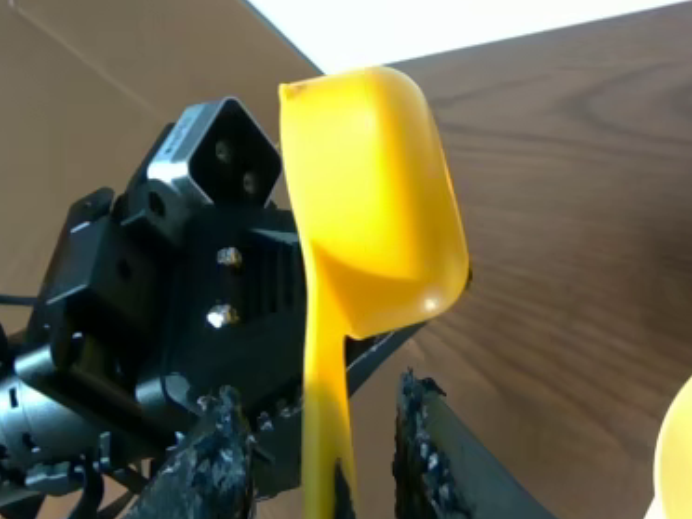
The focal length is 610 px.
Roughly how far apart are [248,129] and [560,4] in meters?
0.449

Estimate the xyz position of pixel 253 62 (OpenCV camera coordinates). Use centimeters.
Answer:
(-13.9, -29.7, 88.8)

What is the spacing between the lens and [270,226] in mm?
177

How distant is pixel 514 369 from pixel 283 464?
271mm

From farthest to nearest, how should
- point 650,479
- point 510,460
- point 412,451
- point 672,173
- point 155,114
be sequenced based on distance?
point 155,114
point 672,173
point 510,460
point 650,479
point 412,451

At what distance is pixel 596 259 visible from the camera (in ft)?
1.367

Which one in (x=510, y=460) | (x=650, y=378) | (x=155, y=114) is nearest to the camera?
(x=650, y=378)

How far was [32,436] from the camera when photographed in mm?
175

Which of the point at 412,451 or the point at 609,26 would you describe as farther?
the point at 609,26

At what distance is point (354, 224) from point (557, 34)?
21.60 inches

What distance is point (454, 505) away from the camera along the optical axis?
0.221ft

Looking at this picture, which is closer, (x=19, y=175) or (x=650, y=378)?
(x=650, y=378)

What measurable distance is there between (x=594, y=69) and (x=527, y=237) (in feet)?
0.552

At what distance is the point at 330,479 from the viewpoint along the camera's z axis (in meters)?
0.095

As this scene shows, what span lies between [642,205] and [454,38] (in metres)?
0.358

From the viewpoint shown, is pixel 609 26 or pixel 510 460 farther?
pixel 609 26

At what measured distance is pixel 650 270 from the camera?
1.259ft

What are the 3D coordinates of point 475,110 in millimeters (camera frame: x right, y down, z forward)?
(129, -150, 611)

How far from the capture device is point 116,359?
0.152 metres

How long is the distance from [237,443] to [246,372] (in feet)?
0.208

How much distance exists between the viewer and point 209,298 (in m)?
0.163

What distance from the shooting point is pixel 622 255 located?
1.322ft

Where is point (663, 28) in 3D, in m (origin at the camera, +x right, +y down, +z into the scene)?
(0.251, -0.184, 0.488)
